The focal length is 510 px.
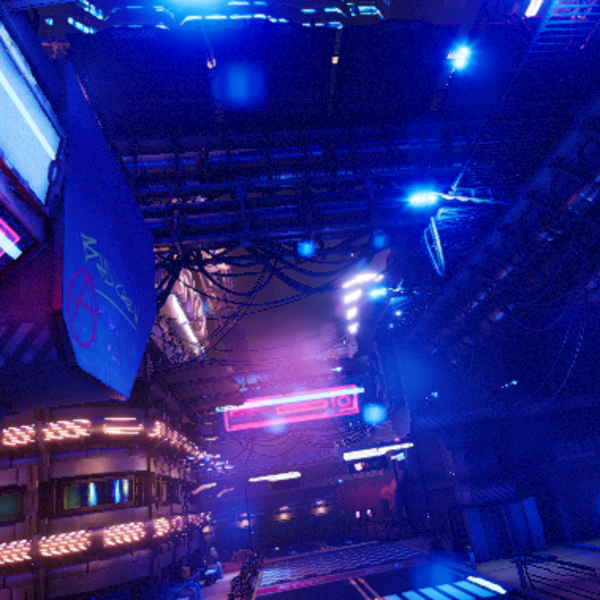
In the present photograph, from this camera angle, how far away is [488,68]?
64.0 ft

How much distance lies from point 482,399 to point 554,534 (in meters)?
8.58

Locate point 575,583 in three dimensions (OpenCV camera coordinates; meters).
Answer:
(10.49, 10.77, 18.11)

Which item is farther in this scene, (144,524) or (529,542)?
(529,542)

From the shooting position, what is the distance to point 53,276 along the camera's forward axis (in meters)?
8.91

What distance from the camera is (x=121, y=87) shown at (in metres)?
18.6

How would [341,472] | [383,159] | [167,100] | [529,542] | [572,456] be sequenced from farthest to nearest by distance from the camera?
1. [341,472]
2. [572,456]
3. [529,542]
4. [383,159]
5. [167,100]

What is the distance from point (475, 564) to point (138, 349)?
20314 mm

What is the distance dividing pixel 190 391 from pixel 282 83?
22622mm

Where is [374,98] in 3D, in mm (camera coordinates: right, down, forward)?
(3033, -7962, 20292)

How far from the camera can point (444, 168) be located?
808 inches

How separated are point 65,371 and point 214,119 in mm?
13717

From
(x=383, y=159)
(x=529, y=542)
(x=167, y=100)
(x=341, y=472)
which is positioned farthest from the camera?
(x=341, y=472)

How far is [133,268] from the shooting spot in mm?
14105

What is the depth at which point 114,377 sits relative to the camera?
1114cm

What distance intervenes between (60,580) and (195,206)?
16.2 meters

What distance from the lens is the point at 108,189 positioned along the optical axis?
41.2ft

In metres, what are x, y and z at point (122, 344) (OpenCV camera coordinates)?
(-4.07, 1.05, 12.09)

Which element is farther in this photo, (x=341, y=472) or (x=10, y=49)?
(x=341, y=472)

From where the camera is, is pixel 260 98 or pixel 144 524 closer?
pixel 260 98

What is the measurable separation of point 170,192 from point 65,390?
422 inches

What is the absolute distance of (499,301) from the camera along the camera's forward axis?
2138cm

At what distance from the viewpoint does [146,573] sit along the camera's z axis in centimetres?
2339
